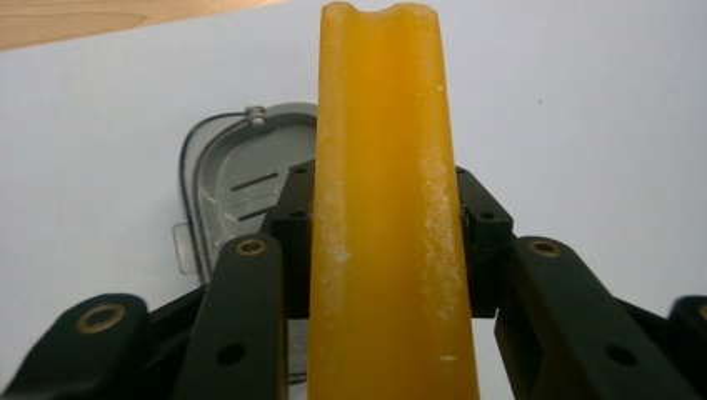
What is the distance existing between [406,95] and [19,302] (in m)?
0.22

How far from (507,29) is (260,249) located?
11.35 inches

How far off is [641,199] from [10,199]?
0.40 m

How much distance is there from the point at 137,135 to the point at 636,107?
0.36 metres

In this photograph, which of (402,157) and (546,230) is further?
(546,230)

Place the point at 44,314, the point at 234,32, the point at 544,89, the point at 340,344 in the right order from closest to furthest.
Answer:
the point at 340,344, the point at 44,314, the point at 234,32, the point at 544,89

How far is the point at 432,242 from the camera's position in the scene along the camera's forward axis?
0.08 meters

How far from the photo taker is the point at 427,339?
0.228ft

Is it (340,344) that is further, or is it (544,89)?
(544,89)

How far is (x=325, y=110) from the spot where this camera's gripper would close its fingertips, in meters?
0.03

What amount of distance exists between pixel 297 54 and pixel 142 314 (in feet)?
0.72

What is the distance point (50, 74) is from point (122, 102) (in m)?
0.04

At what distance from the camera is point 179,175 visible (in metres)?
0.21

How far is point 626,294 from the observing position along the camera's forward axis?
0.24m

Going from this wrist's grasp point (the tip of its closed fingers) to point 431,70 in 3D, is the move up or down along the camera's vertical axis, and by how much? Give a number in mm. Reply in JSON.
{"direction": "up", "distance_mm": 28}

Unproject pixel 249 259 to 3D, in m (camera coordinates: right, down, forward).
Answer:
(-0.021, 0.012, 0.074)

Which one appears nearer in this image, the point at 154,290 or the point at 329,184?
the point at 329,184

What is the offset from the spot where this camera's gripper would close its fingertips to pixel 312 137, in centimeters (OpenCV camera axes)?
(-2.6, -2.8, 7.9)

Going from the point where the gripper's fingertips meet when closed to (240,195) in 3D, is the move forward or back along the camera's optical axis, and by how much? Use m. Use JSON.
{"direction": "forward", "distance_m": 0.077}

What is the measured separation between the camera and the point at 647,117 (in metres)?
0.29

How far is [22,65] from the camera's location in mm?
212

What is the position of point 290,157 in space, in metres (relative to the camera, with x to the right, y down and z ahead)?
(-0.032, -0.022, 0.187)

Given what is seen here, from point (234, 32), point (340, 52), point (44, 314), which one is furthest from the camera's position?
point (234, 32)

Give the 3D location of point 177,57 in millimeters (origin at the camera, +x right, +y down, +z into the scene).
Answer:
(-113, -92, 231)

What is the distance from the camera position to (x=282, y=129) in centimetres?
18.8

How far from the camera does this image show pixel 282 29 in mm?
249

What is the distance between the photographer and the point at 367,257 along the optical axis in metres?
0.07
